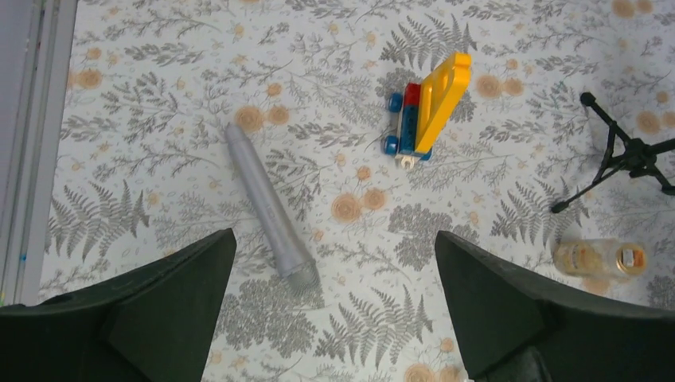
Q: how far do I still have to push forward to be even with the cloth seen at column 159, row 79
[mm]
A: Roughly 342 millimetres.
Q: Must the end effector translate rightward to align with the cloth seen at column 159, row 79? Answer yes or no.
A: No.
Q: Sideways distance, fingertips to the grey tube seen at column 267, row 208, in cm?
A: Left 8.6 centimetres.
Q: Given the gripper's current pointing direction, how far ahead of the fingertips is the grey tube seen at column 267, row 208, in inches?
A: Roughly 6.9 inches.
